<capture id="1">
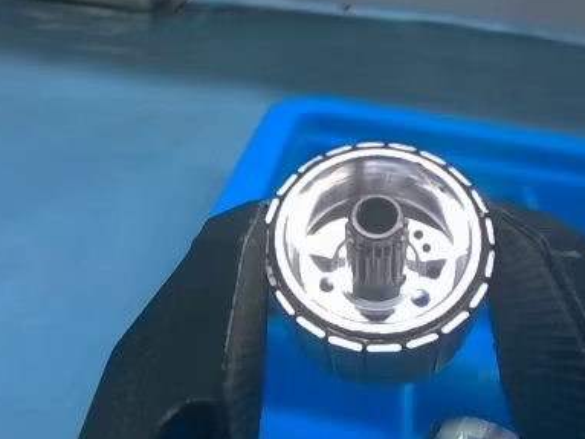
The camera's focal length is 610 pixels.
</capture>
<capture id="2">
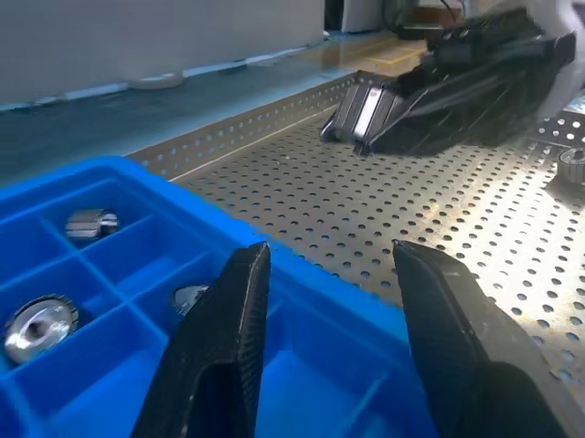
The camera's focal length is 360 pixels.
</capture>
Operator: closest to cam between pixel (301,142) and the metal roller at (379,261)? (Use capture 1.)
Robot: The metal roller at (379,261)
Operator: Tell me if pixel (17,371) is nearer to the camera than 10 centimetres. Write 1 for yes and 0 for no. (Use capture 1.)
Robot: 0
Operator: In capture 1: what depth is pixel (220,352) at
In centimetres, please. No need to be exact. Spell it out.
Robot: Seven centimetres
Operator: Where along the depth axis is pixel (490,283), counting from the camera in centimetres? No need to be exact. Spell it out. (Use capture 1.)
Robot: Ten centimetres
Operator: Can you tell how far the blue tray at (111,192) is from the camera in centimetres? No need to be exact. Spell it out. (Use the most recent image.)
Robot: Twenty-five centimetres
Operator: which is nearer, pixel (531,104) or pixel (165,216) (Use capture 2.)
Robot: Pixel (531,104)
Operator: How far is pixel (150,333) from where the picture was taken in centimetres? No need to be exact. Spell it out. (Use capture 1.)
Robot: Seven centimetres
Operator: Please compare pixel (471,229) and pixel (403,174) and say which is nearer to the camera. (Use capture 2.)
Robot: Pixel (471,229)
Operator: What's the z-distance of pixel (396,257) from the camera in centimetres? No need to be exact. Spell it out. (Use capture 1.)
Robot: Nine centimetres
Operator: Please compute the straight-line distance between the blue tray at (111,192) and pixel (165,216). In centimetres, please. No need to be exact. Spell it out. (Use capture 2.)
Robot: Six centimetres
